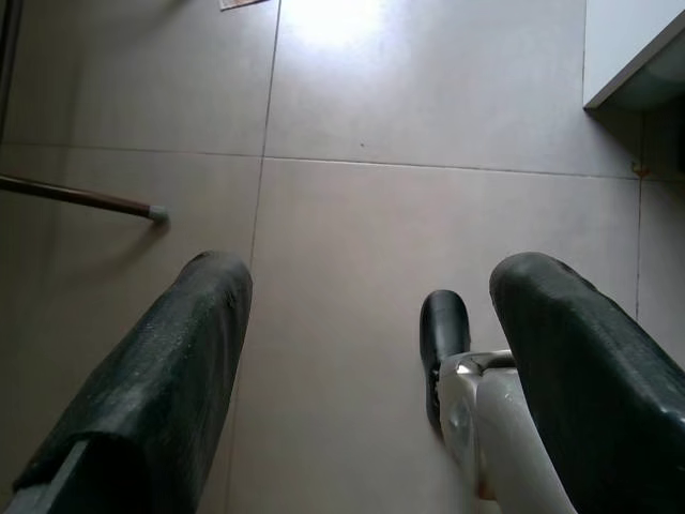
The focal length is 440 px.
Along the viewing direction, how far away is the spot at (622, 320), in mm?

69 millimeters from the camera.

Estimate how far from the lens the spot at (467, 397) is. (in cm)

Estimated at 35.1 centimeters.

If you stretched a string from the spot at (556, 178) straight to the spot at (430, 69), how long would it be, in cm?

It comes to 26.0 centimeters.

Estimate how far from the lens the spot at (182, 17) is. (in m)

I'd say 0.762 meters.

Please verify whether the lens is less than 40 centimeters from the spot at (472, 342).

no

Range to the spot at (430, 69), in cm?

Depth: 69.3 centimeters.

